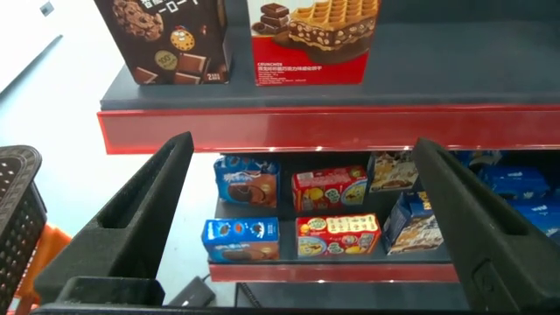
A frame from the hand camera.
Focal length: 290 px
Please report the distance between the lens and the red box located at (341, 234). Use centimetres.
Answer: 50.8 cm
